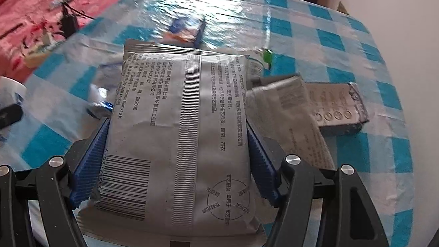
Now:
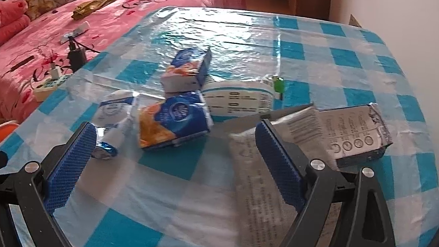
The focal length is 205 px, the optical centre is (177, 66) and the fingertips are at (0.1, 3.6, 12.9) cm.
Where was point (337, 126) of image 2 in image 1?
[319, 98]
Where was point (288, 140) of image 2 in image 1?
[276, 104]
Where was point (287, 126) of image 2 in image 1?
[276, 91]
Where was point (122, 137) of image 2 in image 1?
[123, 97]
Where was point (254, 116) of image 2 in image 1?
[246, 80]
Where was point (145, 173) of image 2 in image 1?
[146, 131]
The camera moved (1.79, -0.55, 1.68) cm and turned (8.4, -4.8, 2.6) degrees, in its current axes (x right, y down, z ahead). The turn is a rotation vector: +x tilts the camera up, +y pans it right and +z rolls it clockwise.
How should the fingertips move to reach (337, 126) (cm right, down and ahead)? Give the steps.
Same point in image 1: (319, 98)
Lens distortion: too large to triangulate
Depth ≈ 14.8 cm
Right of the camera ≈ 15.6 cm
Down from the camera ≈ 5.8 cm
From the fingertips = (right, down, depth) - fingertips = (15.6, 5.8, 14.8) - (0.1, 3.6, 12.9) = (15.5, 2.2, 1.9) cm
Between the fingers? no
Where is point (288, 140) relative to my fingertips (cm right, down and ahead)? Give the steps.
Same point in image 1: (276, 104)
Lens distortion: too large to triangulate
Depth ≈ 13.6 cm
Right of the camera ≈ 8.7 cm
Down from the camera ≈ 5.7 cm
From the fingertips = (right, down, depth) - fingertips = (8.7, 5.7, 13.6) - (0.1, 3.6, 12.9) = (8.6, 2.1, 0.7) cm
Between the fingers? no
